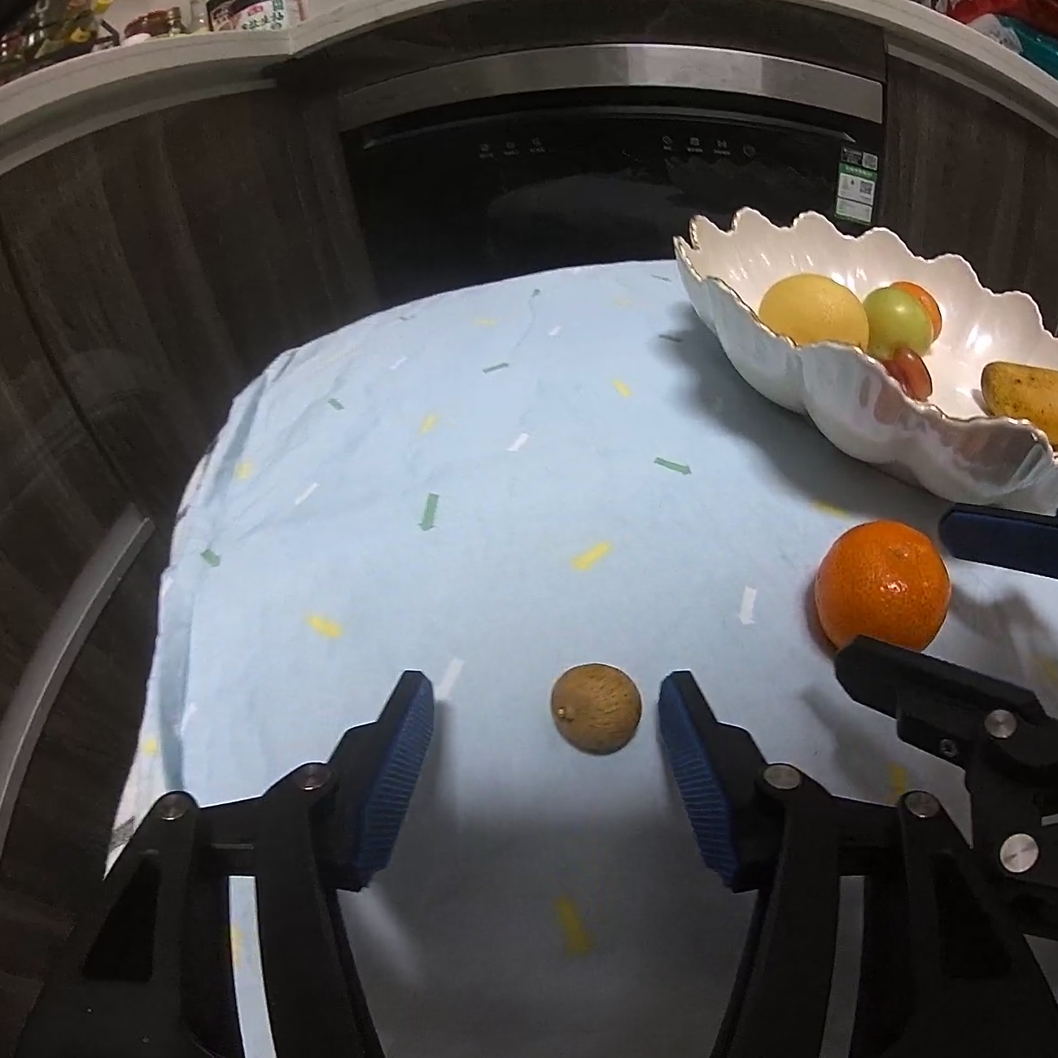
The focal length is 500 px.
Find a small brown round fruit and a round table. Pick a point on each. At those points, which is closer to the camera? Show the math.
Small brown round fruit: pixel (595, 709), depth ≈ 11.6 cm
Round table: pixel (471, 489), depth ≈ 19.4 cm
Compare the depths: 11.6 < 19.4
Answer: small brown round fruit
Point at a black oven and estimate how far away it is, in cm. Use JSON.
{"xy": [601, 163], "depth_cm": 39.8}
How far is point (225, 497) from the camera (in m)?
0.20
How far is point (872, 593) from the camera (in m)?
0.12
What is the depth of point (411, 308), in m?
0.34
